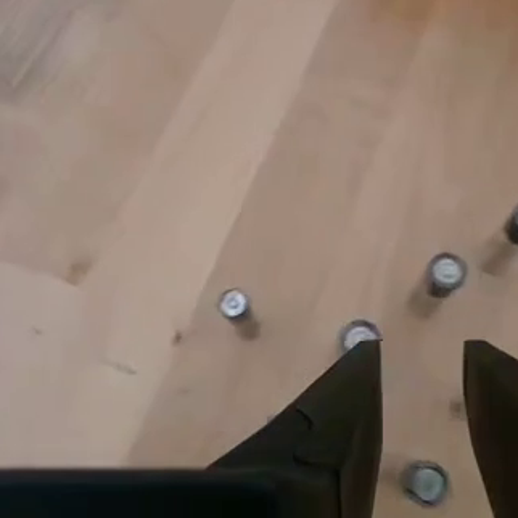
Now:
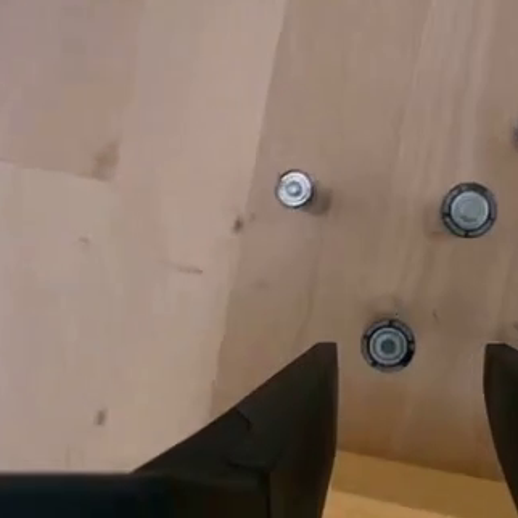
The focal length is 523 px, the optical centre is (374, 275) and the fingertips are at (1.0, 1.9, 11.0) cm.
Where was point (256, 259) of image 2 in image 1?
[185, 369]
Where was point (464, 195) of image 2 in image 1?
[357, 329]
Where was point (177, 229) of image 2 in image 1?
[124, 333]
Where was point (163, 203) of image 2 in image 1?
[118, 310]
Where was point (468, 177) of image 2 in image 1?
[366, 318]
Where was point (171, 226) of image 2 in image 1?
[119, 329]
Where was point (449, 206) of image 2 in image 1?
[344, 336]
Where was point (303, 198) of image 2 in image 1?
[239, 311]
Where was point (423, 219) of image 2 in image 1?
[331, 355]
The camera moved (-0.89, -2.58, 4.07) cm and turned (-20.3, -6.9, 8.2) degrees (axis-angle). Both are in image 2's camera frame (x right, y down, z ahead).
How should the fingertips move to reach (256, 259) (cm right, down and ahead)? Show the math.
Same point in image 1: (185, 369)
Lens distortion: small
Without the rotation = (185, 369) rotated by (20.3, 6.9, -8.2) degrees = (257, 203)
Disparity in y = 203 - 259 = -56 px
Pixels from centre = 203 - 275 = -72 px
Depth = (focal length · move down - pixels from centre · move ahead) / disparity = (523 · (-2.58) - (-72) · 4.07) / (-56) = (-1349.34 - (-293.04)) / (-56) = -1056.3 / (-56) = 18.9 cm
Right of the camera = (x - centre x) · depth / focal length = (256 - 374) · 18.9 / 523 = -4.3 cm
Down from the camera = (y - centre y) · depth / focal length = (259 - 275) · 18.9 / 523 = -0.6 cm
Offset = (right, down, depth) - fingertips = (-4.3, -0.6, 18.9) - (1.0, 1.9, 11.0) = (-5.3, -2.5, 7.9) cm
If I closed now, would that point be between the fingertips? no
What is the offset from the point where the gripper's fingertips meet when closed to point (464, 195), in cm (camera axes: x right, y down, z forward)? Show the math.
Same point in image 1: (357, 329)
Lens distortion: small
Without the rotation = (357, 329) rotated by (20.3, 6.9, -8.2) degrees = (415, 138)
Disparity in y = 138 - 195 = -57 px
Pixels from centre = 138 - 275 = -137 px
Depth = (focal length · move down - pixels from centre · move ahead) / disparity = (523 · (-2.58) - (-137) · 4.07) / (-57) = (-1349.34 - (-557.59)) / (-57) = -791.75 / (-57) = 13.9 cm
Right of the camera = (x - centre x) · depth / focal length = (464 - 374) · 13.9 / 523 = 2.4 cm
Down from the camera = (y - centre y) · depth / focal length = (195 - 275) · 13.9 / 523 = -2.1 cm
Offset = (right, down, depth) - fingertips = (2.4, -2.1, 13.9) - (1.0, 1.9, 11.0) = (1.4, -4.0, 2.9) cm
If I closed now, would that point be between the fingertips? no
